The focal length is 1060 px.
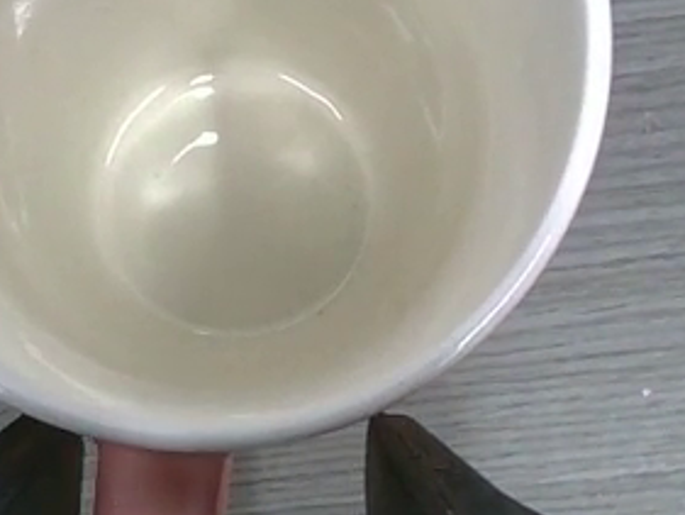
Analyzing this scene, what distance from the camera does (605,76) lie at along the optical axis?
0.345ft

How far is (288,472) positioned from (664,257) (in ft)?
0.271

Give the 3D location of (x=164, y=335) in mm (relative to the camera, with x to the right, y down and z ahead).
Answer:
(-34, 15, 195)

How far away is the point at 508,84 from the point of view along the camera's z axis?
12.2 centimetres

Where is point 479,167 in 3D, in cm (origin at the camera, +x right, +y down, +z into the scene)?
(1.6, -1.1, 13.0)

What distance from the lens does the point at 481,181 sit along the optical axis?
12.8 centimetres

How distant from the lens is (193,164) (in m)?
0.203

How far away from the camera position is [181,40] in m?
0.182

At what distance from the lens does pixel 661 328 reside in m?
0.207

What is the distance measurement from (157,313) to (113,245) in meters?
0.016

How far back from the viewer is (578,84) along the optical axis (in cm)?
10.6

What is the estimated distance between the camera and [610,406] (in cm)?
20.4

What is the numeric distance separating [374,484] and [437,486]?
0.097ft

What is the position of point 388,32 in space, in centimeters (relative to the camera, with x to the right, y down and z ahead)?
(0.6, -3.3, 15.7)

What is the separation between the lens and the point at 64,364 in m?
0.111
